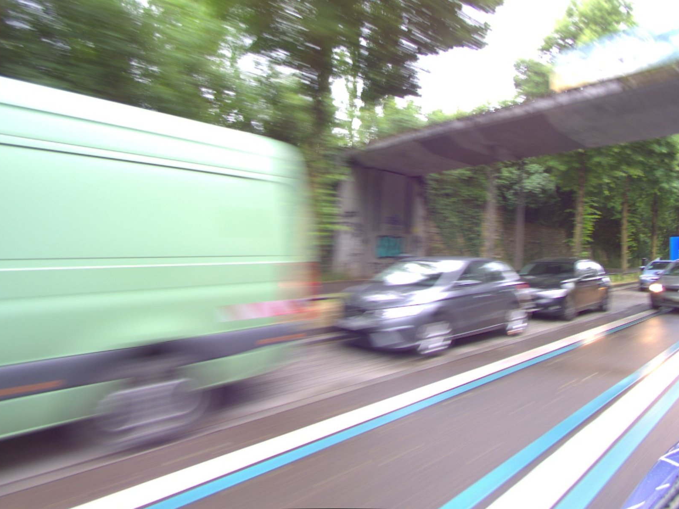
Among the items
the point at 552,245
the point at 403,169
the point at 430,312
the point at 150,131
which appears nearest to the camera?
the point at 150,131

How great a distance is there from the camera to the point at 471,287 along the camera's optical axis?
680 centimetres

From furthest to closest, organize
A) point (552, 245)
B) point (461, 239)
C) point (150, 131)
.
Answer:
1. point (552, 245)
2. point (461, 239)
3. point (150, 131)

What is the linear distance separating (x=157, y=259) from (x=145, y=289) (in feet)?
0.81

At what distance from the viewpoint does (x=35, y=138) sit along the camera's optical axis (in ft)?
9.12

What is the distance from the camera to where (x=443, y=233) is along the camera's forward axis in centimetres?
2119

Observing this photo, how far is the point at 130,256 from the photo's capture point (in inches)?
122

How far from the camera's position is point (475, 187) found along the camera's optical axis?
22.9 m

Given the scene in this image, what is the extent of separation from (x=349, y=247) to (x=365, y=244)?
0.84m

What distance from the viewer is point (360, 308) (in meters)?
6.24

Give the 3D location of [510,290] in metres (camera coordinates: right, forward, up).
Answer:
(3.04, 7.51, -0.62)

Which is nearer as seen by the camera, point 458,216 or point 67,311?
point 67,311

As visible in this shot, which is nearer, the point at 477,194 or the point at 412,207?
the point at 412,207

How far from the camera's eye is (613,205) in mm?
33717

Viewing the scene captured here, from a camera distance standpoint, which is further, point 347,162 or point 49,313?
point 347,162

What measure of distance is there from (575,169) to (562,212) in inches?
665

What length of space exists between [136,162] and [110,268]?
31.7 inches

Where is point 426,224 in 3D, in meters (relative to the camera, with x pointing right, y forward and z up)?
(4.04, 19.53, 1.34)

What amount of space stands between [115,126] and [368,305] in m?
4.02

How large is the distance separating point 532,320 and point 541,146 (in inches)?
259

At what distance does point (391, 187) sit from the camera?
17379 mm

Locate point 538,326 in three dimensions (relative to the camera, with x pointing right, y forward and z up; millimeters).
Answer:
(4068, 8653, -1417)

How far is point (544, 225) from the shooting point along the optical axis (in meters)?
30.0
